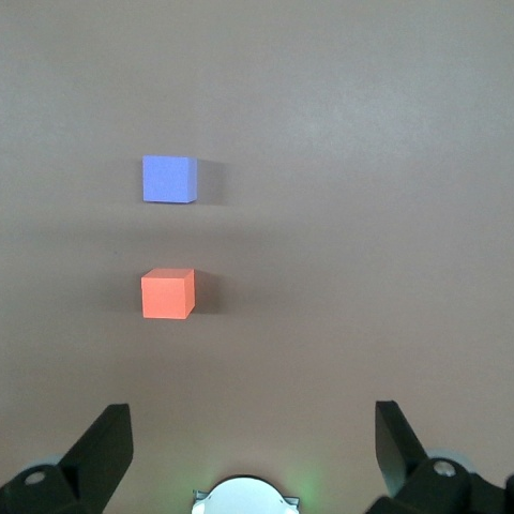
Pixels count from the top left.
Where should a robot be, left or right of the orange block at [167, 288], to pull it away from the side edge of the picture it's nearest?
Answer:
Right.
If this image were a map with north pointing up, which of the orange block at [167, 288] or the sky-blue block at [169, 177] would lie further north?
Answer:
The sky-blue block.
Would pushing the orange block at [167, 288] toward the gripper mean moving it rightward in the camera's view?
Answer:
Yes.
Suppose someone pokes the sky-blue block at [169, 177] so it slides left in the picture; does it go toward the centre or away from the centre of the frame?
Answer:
Away from the centre.
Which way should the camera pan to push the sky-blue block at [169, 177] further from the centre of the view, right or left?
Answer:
Right.
